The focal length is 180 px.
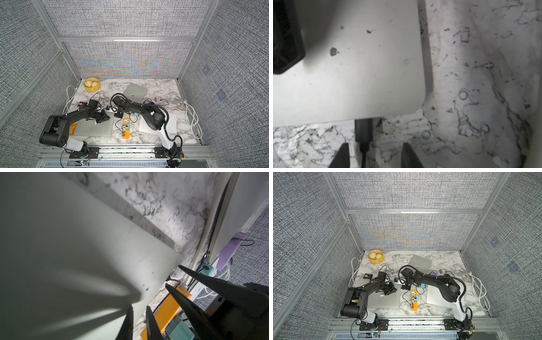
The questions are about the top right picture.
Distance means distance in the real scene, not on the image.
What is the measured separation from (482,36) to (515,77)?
1.17 inches

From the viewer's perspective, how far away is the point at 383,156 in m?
0.115

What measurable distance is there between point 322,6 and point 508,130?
0.419ft

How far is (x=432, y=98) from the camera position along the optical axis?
0.116 metres

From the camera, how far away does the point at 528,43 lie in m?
0.117

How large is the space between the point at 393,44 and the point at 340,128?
0.187ft

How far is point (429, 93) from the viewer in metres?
0.115

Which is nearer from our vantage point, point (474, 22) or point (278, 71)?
point (278, 71)

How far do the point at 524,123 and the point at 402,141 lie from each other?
0.242 ft

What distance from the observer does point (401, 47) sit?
95mm

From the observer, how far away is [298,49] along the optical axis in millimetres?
66

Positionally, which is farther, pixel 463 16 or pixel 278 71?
pixel 463 16

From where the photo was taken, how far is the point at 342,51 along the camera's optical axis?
8.9cm

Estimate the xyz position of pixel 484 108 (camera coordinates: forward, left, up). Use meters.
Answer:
(0.121, -0.045, -0.013)

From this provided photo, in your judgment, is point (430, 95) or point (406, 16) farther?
point (430, 95)

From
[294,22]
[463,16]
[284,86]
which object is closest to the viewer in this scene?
[294,22]

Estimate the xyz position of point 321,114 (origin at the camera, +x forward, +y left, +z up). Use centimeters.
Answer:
(9.1, 4.6, -1.5)

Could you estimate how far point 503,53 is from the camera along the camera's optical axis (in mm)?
117

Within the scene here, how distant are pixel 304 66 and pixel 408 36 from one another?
0.058 metres

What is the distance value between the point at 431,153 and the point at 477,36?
72 mm

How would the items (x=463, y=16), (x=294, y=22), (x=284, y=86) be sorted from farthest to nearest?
(x=463, y=16), (x=284, y=86), (x=294, y=22)

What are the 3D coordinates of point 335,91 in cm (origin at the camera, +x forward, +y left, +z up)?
(9.1, 3.9, -0.4)

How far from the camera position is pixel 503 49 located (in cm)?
11.7
